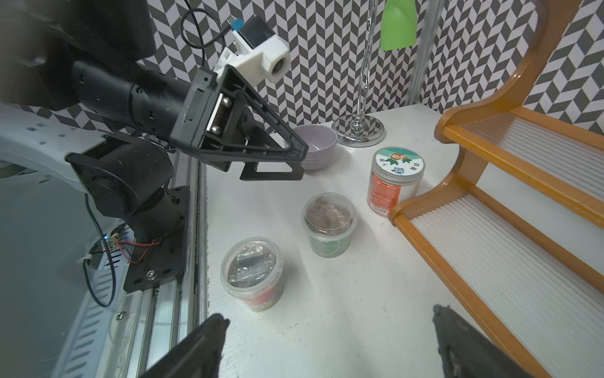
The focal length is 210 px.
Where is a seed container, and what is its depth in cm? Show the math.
Position in the image: (328, 225)
Endpoints: (305, 229), (356, 219)
Size in the image = √((356 - 305)² + (229 - 219)²) = 52 px
Actual size ≈ 7.3 cm
Distance = focal length × actual size / size in the image = 210 × 7.3 / 52 = 29.5 cm
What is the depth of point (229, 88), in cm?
17.2
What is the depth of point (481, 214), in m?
0.365
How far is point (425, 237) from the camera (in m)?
0.318
